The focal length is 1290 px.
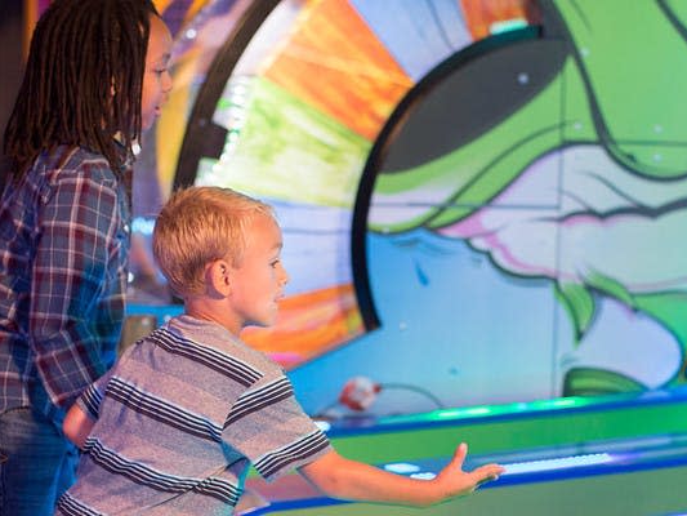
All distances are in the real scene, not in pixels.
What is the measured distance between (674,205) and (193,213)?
9.16 ft

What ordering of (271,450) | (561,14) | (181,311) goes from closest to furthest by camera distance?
(271,450)
(181,311)
(561,14)

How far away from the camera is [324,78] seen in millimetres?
3565

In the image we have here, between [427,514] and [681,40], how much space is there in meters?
1.94

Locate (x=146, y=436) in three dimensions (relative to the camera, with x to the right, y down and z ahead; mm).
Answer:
(-233, 212, 1541)

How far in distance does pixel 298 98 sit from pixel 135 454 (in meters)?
2.11

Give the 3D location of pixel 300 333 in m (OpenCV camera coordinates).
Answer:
(-0.12, 0.21, 3.64)

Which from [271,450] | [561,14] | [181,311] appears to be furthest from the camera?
[561,14]

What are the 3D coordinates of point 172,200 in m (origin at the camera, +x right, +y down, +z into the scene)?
(-0.21, -0.07, 1.61)

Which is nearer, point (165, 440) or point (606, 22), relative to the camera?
point (165, 440)

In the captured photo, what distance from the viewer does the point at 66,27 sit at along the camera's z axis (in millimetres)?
1851

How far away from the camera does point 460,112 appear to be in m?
3.72

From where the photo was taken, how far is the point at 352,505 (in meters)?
2.71

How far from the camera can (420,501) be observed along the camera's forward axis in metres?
1.56

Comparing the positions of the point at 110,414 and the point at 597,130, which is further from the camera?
the point at 597,130

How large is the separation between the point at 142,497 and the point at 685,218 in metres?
2.92

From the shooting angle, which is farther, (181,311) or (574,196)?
(574,196)

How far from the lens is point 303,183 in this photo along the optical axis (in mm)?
3568

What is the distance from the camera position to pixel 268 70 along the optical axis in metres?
3.50

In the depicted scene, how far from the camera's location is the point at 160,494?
1541 mm

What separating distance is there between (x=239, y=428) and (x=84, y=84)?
0.59 metres

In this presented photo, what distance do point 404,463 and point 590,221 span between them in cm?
125

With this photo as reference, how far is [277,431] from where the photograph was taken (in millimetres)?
1539
